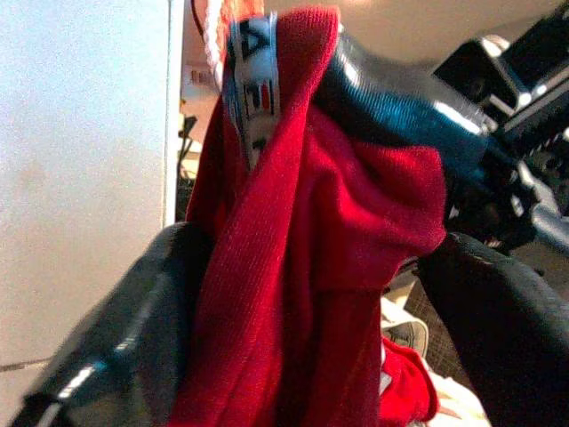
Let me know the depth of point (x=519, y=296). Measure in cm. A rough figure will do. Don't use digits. seven centimetres
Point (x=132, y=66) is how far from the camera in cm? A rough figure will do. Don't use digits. twenty-eight centimetres
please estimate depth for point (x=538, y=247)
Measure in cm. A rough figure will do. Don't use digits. ten centimetres
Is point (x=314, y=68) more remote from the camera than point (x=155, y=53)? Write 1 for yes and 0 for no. 0
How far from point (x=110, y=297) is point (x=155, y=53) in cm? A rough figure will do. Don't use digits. twenty-seven centimetres
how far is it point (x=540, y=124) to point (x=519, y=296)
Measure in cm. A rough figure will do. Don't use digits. six centimetres
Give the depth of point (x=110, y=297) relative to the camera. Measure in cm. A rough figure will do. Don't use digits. six centimetres
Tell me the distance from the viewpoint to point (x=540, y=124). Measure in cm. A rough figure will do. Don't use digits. ten centimetres
